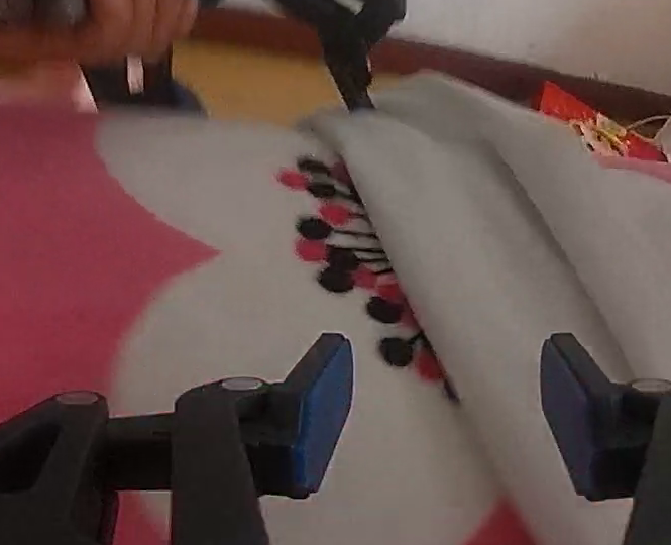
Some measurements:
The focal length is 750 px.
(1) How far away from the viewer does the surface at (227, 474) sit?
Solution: Roughly 8.1 cm.
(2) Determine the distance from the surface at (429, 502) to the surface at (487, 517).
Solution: About 1.7 cm, straight-line.
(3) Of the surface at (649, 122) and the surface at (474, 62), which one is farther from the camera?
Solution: The surface at (649, 122), it's more distant.
